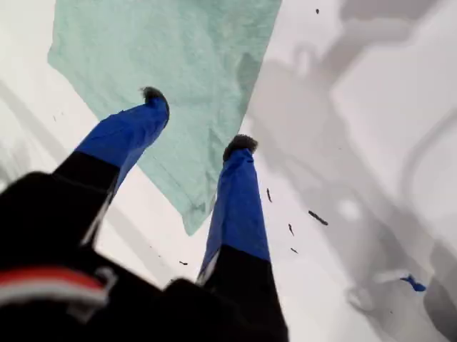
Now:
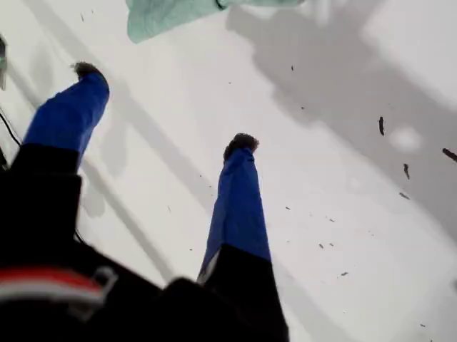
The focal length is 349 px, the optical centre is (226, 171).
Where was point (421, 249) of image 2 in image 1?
[311, 282]
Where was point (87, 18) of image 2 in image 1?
[55, 116]
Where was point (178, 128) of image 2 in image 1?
[126, 199]
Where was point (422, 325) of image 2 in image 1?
out of view
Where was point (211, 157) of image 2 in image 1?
[153, 221]
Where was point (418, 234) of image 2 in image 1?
[306, 269]
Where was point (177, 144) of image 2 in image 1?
[126, 213]
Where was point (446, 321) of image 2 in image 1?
out of view
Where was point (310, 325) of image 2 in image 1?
out of view
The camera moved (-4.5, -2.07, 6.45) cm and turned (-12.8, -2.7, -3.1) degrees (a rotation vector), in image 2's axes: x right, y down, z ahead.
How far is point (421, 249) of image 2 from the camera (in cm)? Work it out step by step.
In image 1: (311, 282)
Lens distortion: small
Corrected for the turn = (311, 282) rotated by (12.8, 2.7, 3.1) degrees = (321, 206)
Parallax in x = 321 - 421 = -100 px
Pixels from centre = 321 - 226 = 95 px
Depth = (focal length * move right - pixels from centre * move ahead) / parallax = (349 * (-4.5) - 95 * 6.45) / (-100) = (-1570.5 - 612.75) / (-100) = -2183.25 / (-100) = 21.8 cm
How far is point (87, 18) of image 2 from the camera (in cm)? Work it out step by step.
In image 1: (55, 116)
Lens distortion: small
Corrected for the turn = (55, 116) rotated by (12.8, 2.7, 3.1) degrees = (70, 25)
Parallax in x = 70 - 87 = -17 px
Pixels from centre = 70 - 226 = -156 px
Depth = (focal length * move right - pixels from centre * move ahead) / parallax = (349 * (-4.5) - (-156) * 6.45) / (-17) = (-1570.5 - (-1006.2)) / (-17) = -564.3 / (-17) = 33.2 cm
